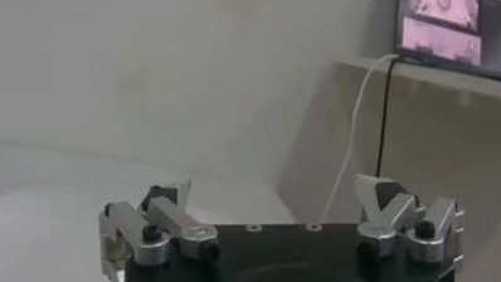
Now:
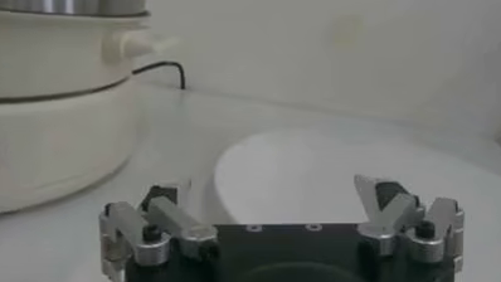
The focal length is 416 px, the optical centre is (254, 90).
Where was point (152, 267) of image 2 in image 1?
on the gripper
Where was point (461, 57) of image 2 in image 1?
[242, 111]
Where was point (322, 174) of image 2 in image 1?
[63, 235]
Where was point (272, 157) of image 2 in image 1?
[8, 221]
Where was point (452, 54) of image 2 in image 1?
[235, 109]
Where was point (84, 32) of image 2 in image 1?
out of view
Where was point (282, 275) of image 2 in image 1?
on the gripper
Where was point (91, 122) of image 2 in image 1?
out of view
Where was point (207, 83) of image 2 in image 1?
out of view
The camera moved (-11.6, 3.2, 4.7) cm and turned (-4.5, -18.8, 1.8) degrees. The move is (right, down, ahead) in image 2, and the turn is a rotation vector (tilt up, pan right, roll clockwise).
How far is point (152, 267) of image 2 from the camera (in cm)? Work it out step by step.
In image 1: it moves with the camera, so can't triangulate
Estimated depth ~ 14.1 cm
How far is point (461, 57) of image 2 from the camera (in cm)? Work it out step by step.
In image 1: (242, 111)
Lens distortion: small
With the camera's turn undone = (242, 111) rotated by (4.5, 18.8, -1.8) degrees = (383, 76)
Disparity in x = 383 - 461 = -78 px
Pixels from centre = 383 - 254 = 129 px
Depth = (focal length * move right - pixels from centre * move ahead) / disparity = (416 * (-11.6) - 129 * 4.7) / (-78) = (-4825.6 - 606.3) / (-78) = -5431.9 / (-78) = 69.6 cm
